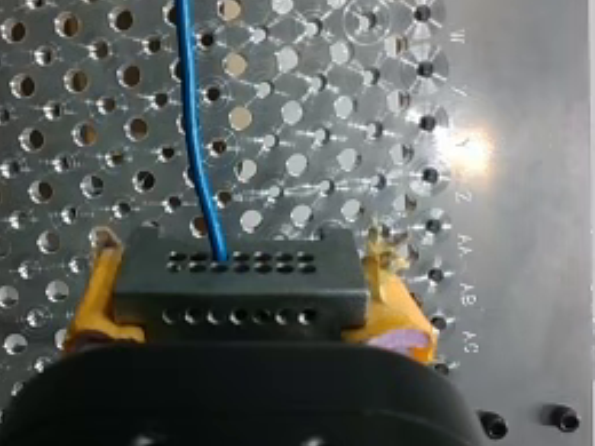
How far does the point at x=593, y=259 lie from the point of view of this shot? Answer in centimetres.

30.4 centimetres

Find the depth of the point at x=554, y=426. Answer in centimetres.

30.6 centimetres

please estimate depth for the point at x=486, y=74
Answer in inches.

11.0 inches

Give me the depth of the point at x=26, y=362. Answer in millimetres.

286 millimetres

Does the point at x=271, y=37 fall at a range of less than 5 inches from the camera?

No

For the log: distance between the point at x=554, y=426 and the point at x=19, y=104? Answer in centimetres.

26.0 centimetres

